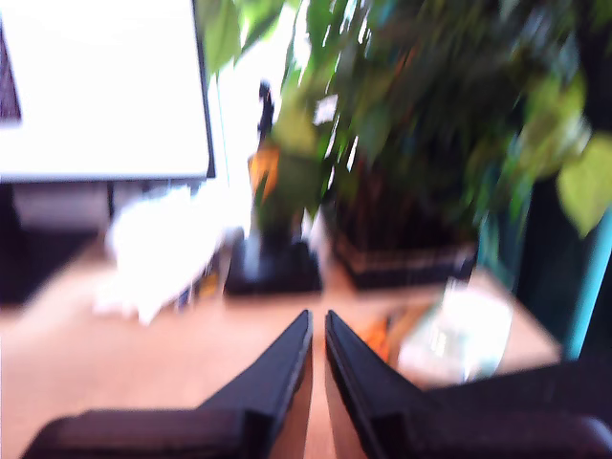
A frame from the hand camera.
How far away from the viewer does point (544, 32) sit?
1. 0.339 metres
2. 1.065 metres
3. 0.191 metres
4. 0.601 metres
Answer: 1
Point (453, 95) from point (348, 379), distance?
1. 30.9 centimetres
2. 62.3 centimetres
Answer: 1
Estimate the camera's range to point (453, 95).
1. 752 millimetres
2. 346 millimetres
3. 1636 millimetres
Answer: 2
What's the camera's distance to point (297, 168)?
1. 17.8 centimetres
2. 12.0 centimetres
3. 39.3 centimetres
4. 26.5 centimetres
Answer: 3
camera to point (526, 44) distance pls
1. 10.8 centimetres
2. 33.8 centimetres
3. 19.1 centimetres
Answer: 2
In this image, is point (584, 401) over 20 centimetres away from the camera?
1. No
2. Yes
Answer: 2
